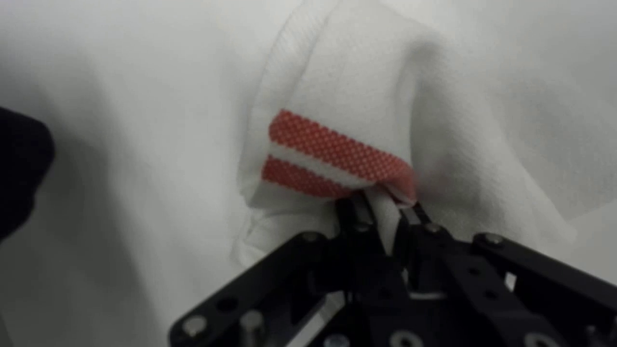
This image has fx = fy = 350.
Judging by eye, the point at (444, 124) is 0.152 m from the camera.
Judging by eye, the point at (55, 244) is 0.224 m from the camera.
The point at (583, 66) sits 0.153 m from the camera.
The Euclidean distance from the point at (444, 124) to the point at (55, 244) measures 0.239 m.
In camera coordinates, the point at (536, 78) has a depth of 0.157 m.
The straight-line distance between the point at (583, 66) and the point at (286, 313) is 0.161 m.
Judging by eye, the point at (286, 313) is 0.106 m from the camera.
